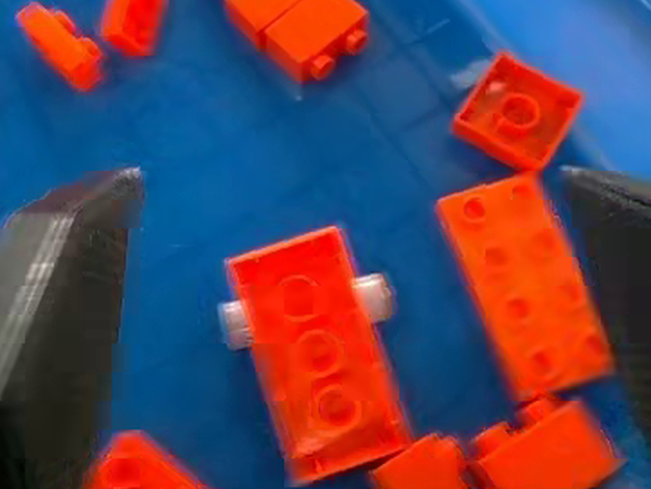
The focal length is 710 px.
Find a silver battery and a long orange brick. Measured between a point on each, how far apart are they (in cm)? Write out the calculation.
Silver battery: at (371, 290), depth ≈ 18.0 cm
Long orange brick: at (317, 347), depth ≈ 17.1 cm
Difference in the image plane ≈ 1.9 cm
Depth difference = 18.0 − 17.1 = 0.9 cm
Total distance = √(difference in the image plane² + depth difference²) = √(1.9² + 0.9²) = 2.1 cm
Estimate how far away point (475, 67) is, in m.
0.220
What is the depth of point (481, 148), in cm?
20.6
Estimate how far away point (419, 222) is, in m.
0.200
